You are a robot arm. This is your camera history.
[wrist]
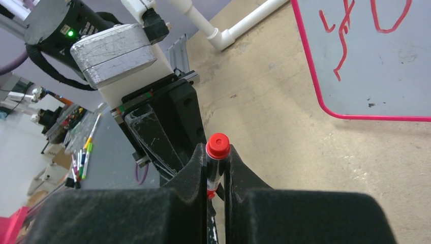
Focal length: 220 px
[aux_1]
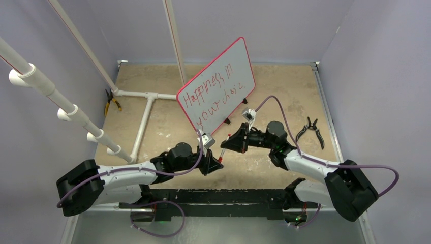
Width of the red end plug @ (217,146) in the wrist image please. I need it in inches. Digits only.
0.4
